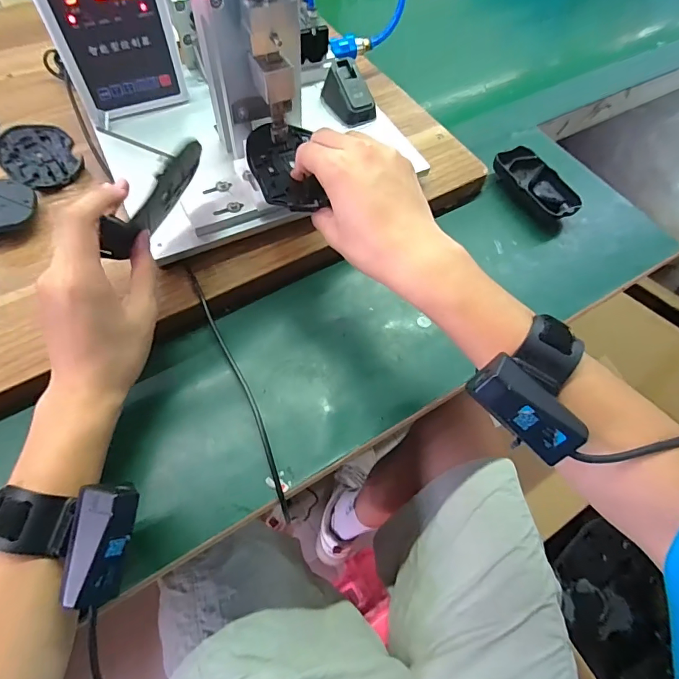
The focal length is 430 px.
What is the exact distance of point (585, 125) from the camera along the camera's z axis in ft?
2.124

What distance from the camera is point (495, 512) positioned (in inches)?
19.55

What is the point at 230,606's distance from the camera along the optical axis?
1.350 ft

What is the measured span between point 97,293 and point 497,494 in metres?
0.464

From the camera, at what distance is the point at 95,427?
29.8 cm

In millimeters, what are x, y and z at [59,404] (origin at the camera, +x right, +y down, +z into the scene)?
(-193, 45, 294)

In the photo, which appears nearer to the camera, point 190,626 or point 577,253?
point 190,626

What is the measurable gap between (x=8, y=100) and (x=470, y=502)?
0.719 meters

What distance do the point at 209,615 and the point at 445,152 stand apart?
0.550 meters

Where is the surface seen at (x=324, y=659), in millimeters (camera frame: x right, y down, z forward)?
(-14, 318, 422)

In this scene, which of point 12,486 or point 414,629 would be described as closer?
point 12,486

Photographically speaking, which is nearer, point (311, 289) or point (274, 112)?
point (274, 112)

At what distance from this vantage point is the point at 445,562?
0.491 meters

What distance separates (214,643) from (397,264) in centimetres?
38.1

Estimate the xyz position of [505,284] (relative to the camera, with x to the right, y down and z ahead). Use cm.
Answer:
(17.6, -5.8, 45.4)

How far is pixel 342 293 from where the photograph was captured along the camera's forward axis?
0.436 m

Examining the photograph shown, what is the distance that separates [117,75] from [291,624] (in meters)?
0.591

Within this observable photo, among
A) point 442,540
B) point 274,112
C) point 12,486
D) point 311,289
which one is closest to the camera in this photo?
point 12,486

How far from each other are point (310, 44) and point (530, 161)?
288 mm

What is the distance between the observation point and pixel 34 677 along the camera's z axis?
25.1 centimetres

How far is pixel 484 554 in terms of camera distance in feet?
1.571

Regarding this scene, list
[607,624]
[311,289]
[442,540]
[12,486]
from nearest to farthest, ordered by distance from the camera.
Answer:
[12,486], [311,289], [442,540], [607,624]

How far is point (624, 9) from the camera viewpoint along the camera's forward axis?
99.7cm
